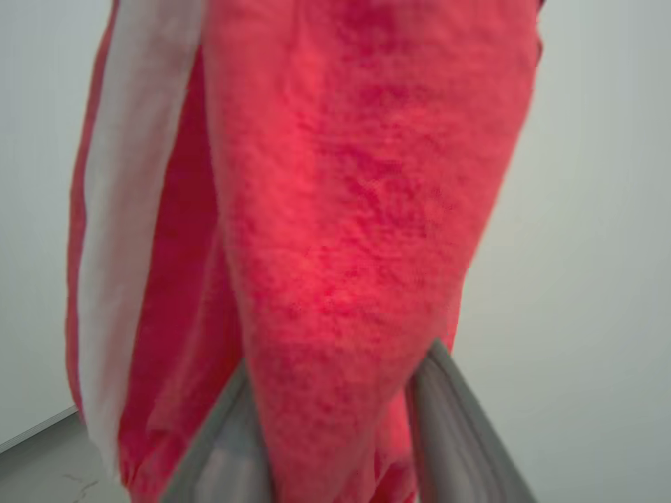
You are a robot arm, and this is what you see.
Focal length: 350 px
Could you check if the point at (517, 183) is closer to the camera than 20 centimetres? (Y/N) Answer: N
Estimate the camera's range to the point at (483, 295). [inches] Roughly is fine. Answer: About 22 inches
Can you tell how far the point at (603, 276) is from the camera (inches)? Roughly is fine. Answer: About 19 inches
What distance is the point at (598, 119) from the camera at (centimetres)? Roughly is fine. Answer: About 43 centimetres
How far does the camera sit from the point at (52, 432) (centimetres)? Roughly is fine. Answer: About 63 centimetres
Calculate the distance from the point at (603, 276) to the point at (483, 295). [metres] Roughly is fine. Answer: About 0.16 metres
